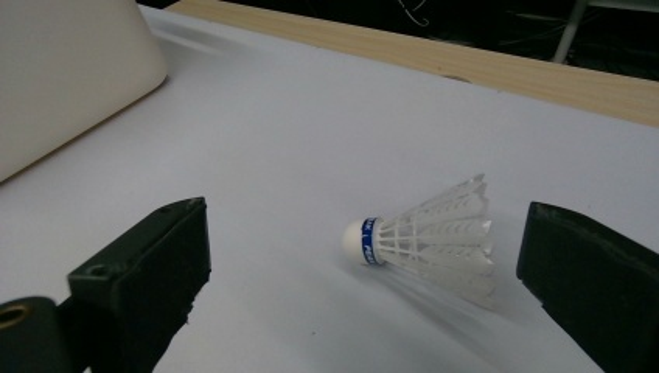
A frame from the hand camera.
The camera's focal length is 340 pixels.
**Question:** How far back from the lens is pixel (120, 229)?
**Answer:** 24.5cm

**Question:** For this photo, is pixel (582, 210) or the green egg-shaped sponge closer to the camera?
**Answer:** Green egg-shaped sponge not found

